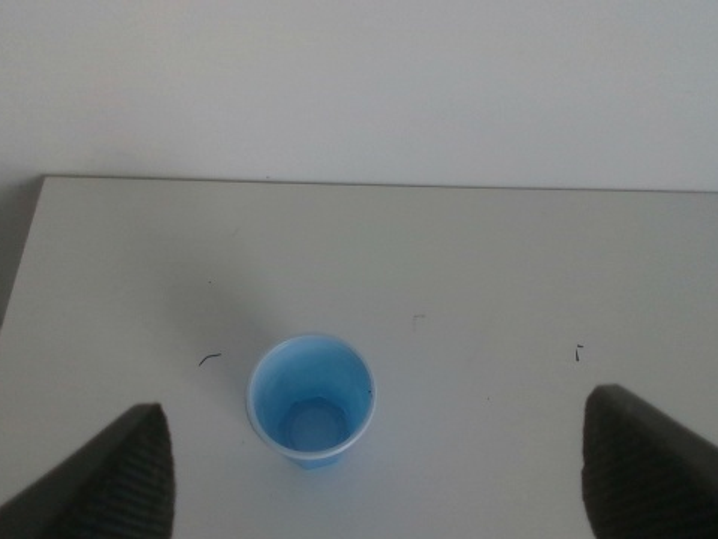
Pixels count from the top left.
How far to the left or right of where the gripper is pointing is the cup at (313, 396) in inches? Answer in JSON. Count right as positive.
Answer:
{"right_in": -1.4}
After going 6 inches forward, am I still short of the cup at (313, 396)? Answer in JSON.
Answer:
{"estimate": true}
